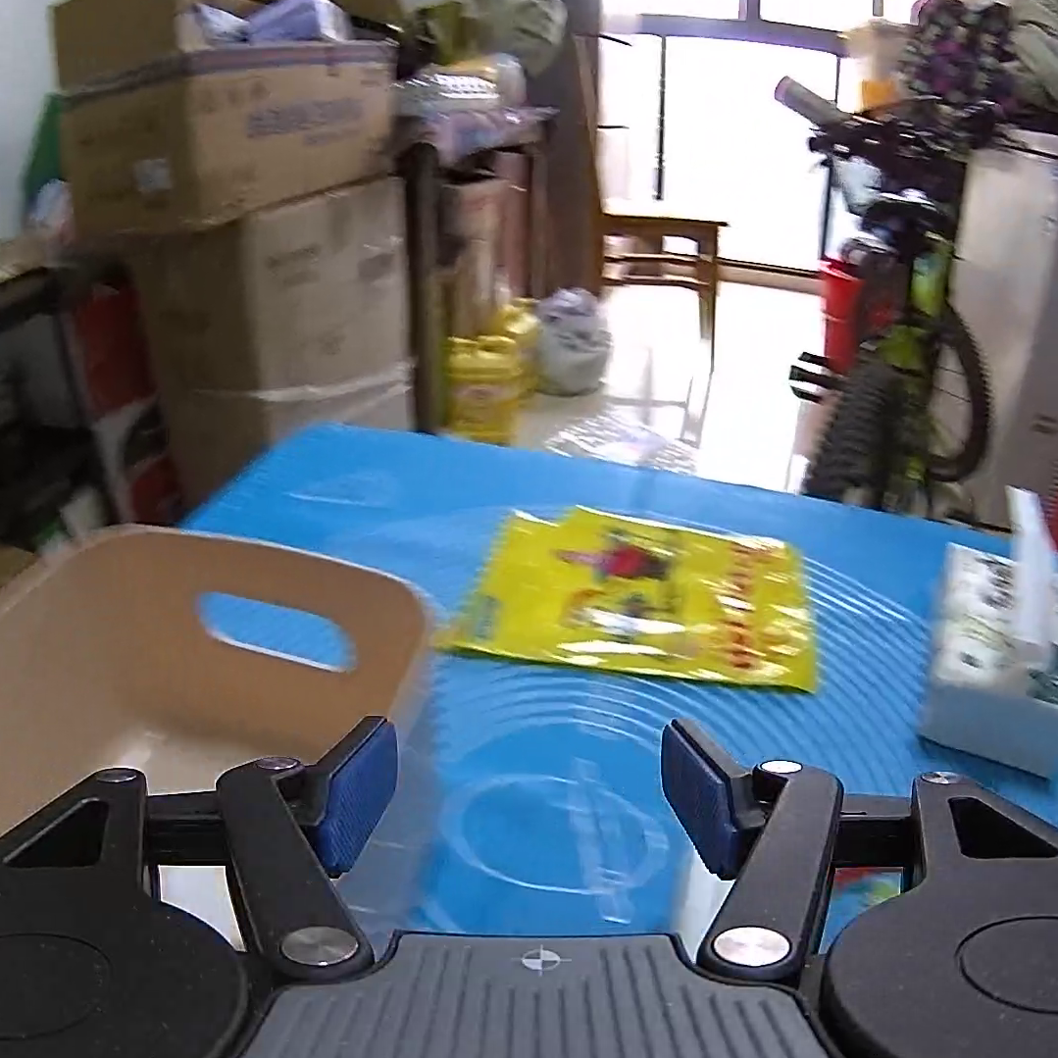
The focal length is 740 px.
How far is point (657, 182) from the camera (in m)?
2.838
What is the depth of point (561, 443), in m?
1.632
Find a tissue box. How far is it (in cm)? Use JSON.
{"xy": [993, 707], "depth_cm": 32.3}
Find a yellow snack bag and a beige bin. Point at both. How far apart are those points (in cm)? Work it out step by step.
Yellow snack bag: at (606, 591), depth ≈ 45.6 cm
Beige bin: at (89, 667), depth ≈ 31.6 cm
Difference across the image ≈ 26.9 cm
Depth difference = 45.6 - 31.6 = 14.0 cm
Distance = √(difference across the image² + depth difference²) = √(26.9² + 14.0²) = 30.3 cm
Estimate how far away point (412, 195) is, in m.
1.164
